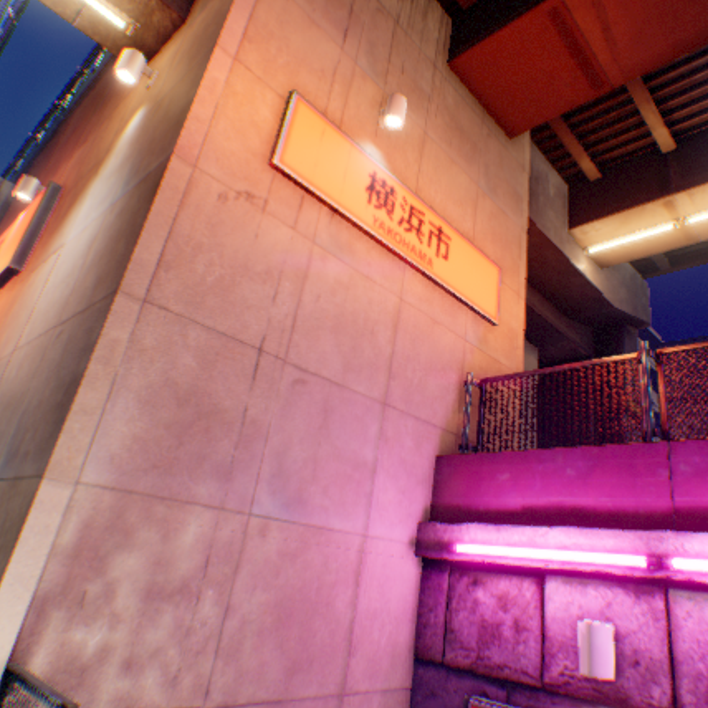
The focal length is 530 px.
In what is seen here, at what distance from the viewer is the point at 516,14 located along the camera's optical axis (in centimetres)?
806

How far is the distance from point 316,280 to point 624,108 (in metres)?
8.94

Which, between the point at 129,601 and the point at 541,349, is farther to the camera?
the point at 541,349

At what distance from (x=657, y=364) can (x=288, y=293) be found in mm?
4310

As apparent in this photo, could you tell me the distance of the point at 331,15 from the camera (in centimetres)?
709

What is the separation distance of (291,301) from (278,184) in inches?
53.0

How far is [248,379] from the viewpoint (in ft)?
17.5

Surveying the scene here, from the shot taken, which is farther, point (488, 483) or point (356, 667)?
point (488, 483)

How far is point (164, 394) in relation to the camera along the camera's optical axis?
4771mm

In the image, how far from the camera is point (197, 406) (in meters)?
4.95

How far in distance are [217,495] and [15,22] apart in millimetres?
17920

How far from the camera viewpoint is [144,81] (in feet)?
27.1

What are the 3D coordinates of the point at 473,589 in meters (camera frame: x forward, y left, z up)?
(5.88, -1.37, -2.61)

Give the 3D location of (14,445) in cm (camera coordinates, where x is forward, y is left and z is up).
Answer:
(509, 291, -78)

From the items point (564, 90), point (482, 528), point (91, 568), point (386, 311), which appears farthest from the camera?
point (564, 90)

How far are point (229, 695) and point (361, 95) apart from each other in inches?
276

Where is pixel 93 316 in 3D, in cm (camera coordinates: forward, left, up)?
(492, 221, 34)

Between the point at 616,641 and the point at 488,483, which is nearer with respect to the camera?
the point at 616,641

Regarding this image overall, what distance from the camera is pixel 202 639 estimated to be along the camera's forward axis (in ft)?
15.3

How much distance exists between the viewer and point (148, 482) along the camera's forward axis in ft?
15.0

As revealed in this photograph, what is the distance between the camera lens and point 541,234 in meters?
11.5

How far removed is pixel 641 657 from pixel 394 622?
8.60ft

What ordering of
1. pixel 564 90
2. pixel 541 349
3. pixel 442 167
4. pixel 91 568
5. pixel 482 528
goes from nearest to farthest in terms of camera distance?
pixel 91 568 < pixel 482 528 < pixel 442 167 < pixel 564 90 < pixel 541 349
